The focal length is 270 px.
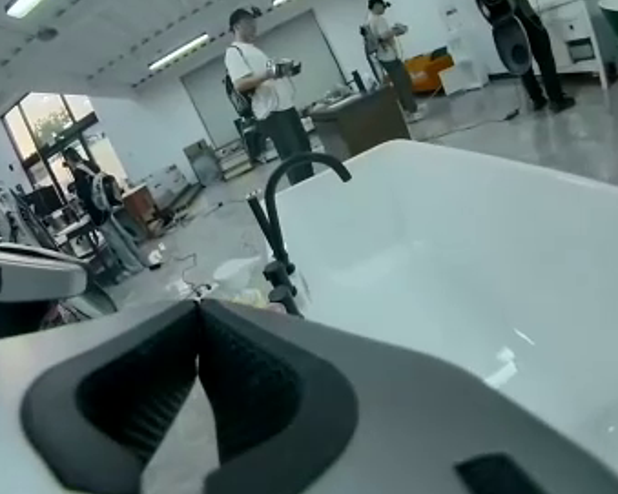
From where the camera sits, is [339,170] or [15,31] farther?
[15,31]

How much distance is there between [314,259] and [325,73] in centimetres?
436.9

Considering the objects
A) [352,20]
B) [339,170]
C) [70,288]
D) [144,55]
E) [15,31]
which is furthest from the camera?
[352,20]

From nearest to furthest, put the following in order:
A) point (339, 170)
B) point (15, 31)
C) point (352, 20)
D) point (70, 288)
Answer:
point (70, 288) → point (339, 170) → point (15, 31) → point (352, 20)

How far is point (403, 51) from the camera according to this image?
4475 millimetres

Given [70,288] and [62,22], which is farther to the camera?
[62,22]

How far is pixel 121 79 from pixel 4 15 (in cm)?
261.3

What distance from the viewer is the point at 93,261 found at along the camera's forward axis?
7.967ft

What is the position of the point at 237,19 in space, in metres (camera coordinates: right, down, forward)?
(-0.436, -1.769, 1.648)

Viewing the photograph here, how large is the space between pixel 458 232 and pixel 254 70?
1750 millimetres

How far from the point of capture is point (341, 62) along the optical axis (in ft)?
14.541

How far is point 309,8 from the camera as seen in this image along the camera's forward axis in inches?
153.64

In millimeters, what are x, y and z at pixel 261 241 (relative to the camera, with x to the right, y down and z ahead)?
(-387, -38, 2332)

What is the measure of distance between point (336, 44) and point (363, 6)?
1.022 m

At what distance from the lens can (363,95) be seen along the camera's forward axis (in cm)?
185.2

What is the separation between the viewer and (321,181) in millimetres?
1305

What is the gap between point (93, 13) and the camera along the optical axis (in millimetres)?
1492

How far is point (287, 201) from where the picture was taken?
130.3 cm

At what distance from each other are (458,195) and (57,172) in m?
5.247

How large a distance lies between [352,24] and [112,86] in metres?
4.591

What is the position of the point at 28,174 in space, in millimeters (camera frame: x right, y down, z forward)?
(-4739, -988, 3003)

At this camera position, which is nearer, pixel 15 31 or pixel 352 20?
pixel 15 31

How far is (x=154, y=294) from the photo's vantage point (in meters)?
2.105
